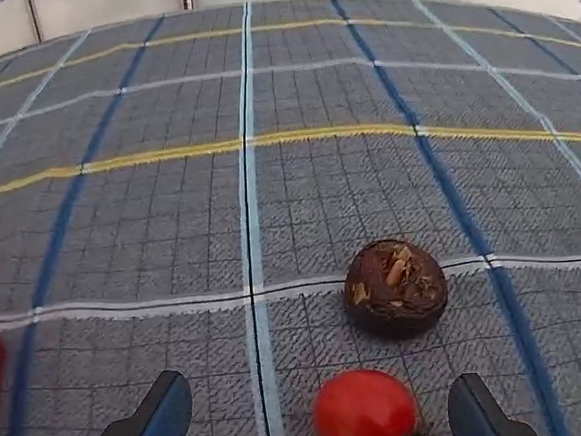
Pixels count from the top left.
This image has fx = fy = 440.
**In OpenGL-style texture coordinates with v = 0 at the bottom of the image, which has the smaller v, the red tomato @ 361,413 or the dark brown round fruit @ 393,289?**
The red tomato

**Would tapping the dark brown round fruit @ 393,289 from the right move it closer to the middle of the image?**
Yes

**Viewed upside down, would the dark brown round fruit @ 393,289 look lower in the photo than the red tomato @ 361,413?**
Yes

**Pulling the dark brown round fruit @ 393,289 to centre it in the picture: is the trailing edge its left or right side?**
Right

